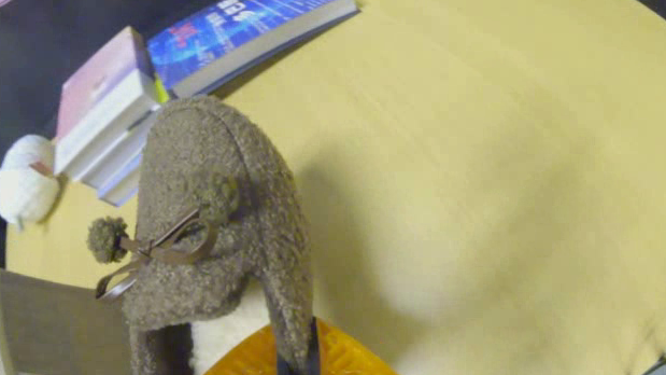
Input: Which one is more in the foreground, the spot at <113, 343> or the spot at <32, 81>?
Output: the spot at <113, 343>
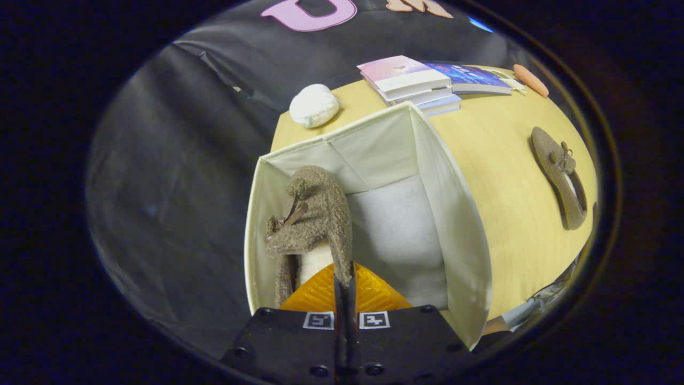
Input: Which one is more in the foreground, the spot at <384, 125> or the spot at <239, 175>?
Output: the spot at <384, 125>
